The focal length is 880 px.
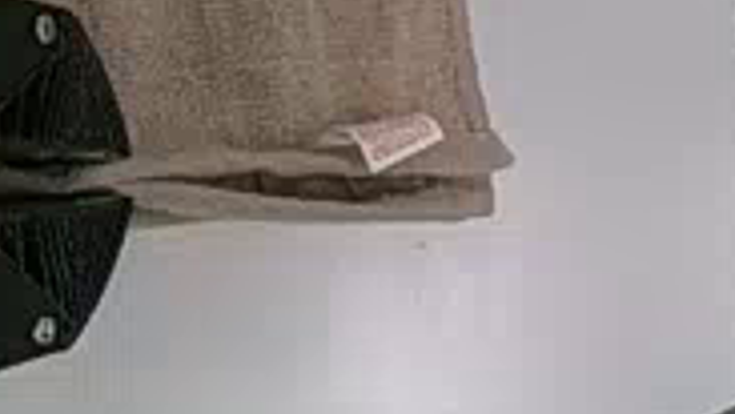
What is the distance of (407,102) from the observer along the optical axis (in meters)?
0.285

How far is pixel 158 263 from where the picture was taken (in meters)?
0.244

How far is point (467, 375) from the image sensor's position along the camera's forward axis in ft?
1.008

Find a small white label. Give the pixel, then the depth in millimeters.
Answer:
[387,138], 269 millimeters

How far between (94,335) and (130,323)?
0.010 m

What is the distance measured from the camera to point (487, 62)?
0.319m

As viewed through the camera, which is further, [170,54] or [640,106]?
[640,106]

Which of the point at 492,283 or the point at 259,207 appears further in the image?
the point at 492,283

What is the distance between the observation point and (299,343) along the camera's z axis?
269 mm

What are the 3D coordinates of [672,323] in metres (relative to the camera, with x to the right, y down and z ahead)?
(0.134, 0.051, 0.376)

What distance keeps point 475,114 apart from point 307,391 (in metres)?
0.108

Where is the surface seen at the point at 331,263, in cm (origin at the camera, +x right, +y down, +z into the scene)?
(-1.1, 1.7, 27.7)

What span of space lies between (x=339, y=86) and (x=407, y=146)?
0.028 meters

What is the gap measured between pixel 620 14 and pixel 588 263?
10.8 cm

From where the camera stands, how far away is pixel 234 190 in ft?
0.809

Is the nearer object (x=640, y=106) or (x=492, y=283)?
(x=492, y=283)

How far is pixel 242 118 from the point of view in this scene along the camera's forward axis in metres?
0.253

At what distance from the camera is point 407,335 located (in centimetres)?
29.3
